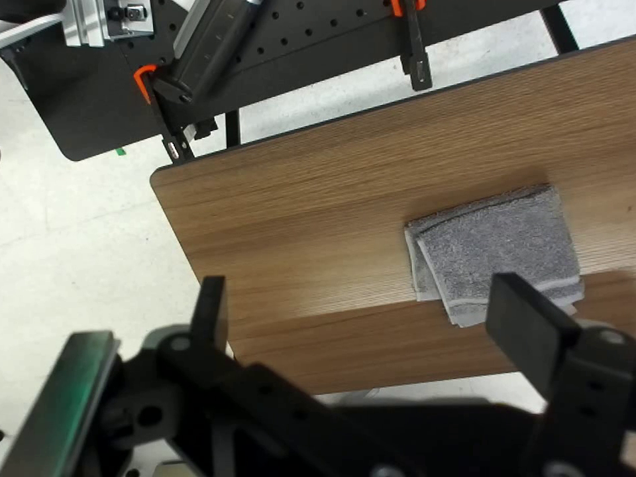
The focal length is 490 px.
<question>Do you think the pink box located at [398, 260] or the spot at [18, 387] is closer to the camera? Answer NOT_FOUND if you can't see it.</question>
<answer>NOT_FOUND</answer>
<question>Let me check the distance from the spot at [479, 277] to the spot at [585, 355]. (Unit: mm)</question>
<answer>Roughly 583 mm.</answer>
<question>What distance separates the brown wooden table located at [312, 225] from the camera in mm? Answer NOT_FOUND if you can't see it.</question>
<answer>About 667 mm from the camera.</answer>
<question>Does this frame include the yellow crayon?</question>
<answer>No.</answer>
